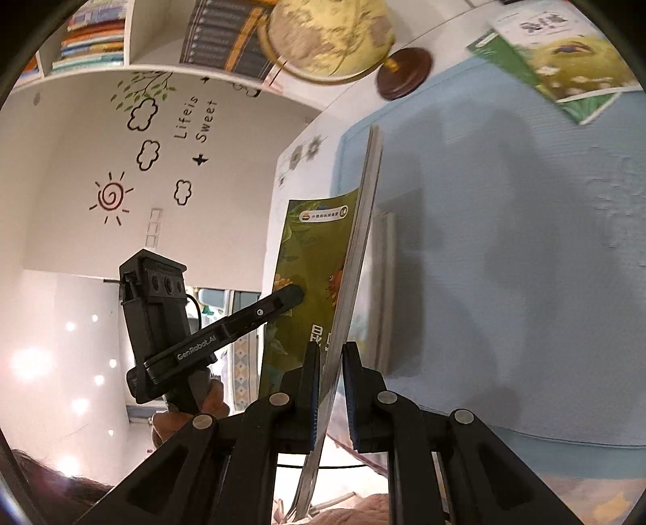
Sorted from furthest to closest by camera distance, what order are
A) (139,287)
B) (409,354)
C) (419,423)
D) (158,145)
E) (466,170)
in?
1. (158,145)
2. (409,354)
3. (466,170)
4. (139,287)
5. (419,423)

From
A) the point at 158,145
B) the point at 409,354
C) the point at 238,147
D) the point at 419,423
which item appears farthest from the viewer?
the point at 238,147

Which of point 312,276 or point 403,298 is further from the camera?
point 403,298

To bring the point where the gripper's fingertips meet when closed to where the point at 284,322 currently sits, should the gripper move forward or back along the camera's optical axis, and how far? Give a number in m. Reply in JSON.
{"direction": "forward", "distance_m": 0.083}

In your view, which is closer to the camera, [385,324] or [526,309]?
[526,309]

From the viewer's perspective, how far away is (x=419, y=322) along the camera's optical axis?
0.27 meters

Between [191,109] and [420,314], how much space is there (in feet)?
6.42

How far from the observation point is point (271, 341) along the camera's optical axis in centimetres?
21.4

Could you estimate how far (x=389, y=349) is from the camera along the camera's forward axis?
304 mm

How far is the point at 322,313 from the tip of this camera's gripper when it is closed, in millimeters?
59

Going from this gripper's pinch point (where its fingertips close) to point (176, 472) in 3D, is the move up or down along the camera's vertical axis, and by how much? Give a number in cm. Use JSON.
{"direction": "down", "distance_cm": 1.7}

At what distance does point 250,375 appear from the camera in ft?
5.21

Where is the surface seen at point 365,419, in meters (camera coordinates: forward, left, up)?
(0.071, -0.013, -0.043)

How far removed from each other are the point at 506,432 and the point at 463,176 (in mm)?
272

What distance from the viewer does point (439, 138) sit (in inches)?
10.10

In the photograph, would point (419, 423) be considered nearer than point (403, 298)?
Yes

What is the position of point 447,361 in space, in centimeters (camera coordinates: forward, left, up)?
(23.3, -12.8, -8.0)

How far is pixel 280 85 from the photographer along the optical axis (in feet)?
1.47

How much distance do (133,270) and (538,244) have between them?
1.154ft

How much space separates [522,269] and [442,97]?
10.17 inches

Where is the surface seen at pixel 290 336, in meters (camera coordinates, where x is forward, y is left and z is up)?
(0.205, 0.030, -0.042)

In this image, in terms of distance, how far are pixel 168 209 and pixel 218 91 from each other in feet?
3.40

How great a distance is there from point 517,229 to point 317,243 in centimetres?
18.9

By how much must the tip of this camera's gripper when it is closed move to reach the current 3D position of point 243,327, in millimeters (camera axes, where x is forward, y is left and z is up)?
(48, 63, 6)

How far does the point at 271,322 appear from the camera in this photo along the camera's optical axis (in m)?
0.22

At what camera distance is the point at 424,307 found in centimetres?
26.9

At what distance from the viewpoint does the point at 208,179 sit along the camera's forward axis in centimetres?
138.2
